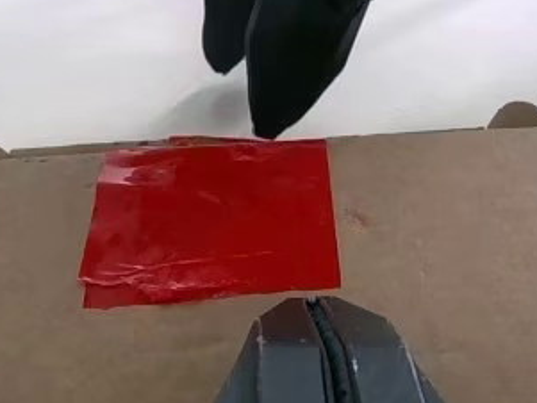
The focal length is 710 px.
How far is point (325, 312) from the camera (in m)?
0.088
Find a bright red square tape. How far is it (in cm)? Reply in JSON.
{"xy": [193, 222], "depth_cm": 12.6}
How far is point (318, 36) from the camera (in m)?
0.187
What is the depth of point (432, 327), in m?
0.108
